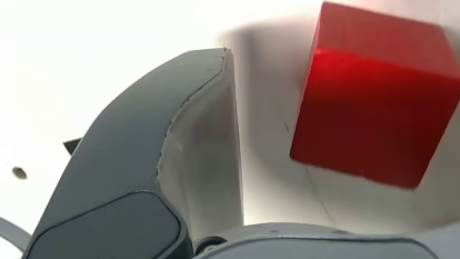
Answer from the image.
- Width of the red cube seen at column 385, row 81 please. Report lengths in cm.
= 3.7
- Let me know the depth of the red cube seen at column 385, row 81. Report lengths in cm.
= 11.1
